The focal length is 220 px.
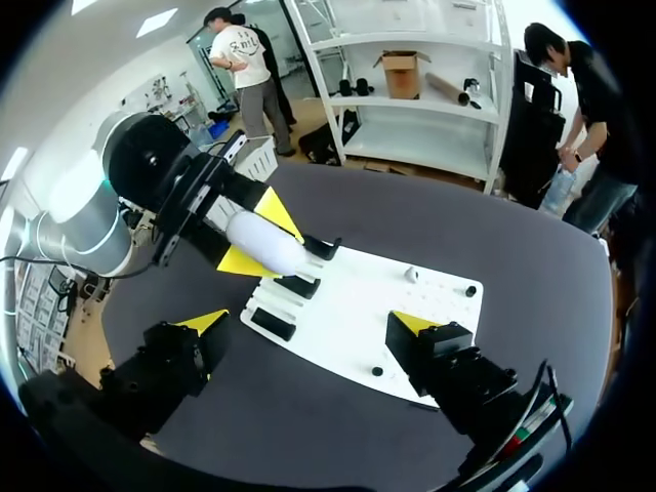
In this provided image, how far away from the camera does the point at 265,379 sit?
0.227m

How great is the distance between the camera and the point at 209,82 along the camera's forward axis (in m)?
3.136

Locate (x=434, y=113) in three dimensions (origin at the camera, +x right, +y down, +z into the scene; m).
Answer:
(0.942, -1.003, 1.319)

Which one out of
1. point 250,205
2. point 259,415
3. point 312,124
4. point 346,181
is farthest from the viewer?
point 312,124

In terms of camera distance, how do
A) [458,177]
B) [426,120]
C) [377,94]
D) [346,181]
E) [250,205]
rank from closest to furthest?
[250,205]
[346,181]
[377,94]
[458,177]
[426,120]

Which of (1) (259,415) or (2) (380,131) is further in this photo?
(2) (380,131)

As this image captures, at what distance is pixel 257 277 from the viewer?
32.4cm

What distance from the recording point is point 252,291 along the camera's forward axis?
0.311 metres

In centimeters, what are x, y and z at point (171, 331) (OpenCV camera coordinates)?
(-5.6, 3.6, 6.5)

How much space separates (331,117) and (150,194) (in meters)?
1.475

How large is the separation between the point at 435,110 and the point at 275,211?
1.227 meters

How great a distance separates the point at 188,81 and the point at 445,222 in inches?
187.20

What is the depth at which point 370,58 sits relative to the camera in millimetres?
1124

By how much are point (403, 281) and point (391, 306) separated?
0.037 m

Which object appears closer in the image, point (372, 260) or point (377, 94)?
point (372, 260)

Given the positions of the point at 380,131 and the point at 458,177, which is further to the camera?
the point at 380,131

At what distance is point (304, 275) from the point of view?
297mm

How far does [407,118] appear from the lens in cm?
149.2

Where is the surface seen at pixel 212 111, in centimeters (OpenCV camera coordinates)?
(-198.8, -248.6, 332.5)

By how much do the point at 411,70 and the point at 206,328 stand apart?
4.182 feet

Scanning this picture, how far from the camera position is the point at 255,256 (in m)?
0.121

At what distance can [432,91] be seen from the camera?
0.958m

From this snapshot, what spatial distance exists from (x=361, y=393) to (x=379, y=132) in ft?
5.755
